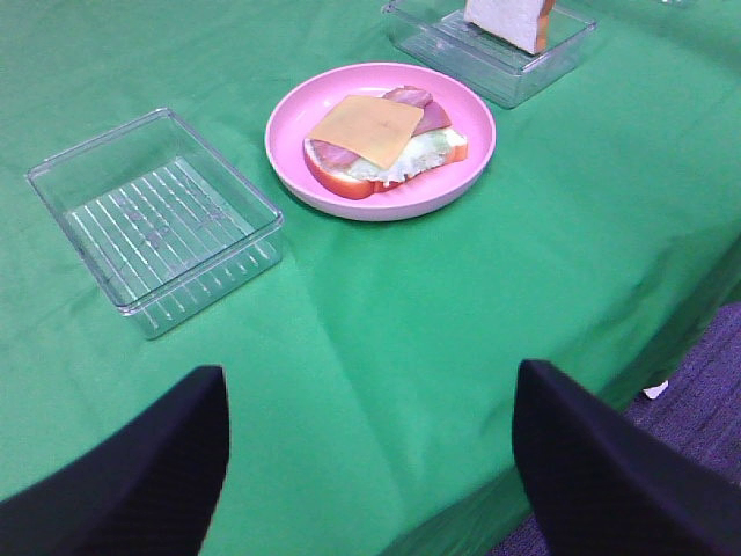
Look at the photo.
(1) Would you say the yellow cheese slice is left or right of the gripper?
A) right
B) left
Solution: A)
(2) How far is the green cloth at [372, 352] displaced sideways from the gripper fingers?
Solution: Right by 0.6 centimetres.
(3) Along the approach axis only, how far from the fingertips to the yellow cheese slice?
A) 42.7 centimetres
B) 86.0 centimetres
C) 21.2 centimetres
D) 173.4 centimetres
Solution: A)
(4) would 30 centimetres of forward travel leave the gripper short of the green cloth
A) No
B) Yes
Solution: A)
